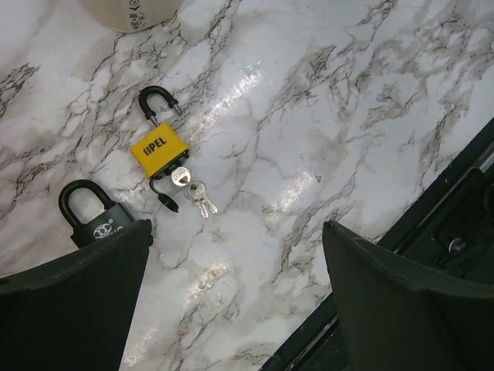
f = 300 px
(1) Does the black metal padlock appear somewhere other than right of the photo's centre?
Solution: Yes.
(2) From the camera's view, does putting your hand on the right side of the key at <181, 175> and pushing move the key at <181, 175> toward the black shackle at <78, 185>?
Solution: Yes.
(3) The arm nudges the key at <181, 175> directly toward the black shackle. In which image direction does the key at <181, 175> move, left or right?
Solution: Left.
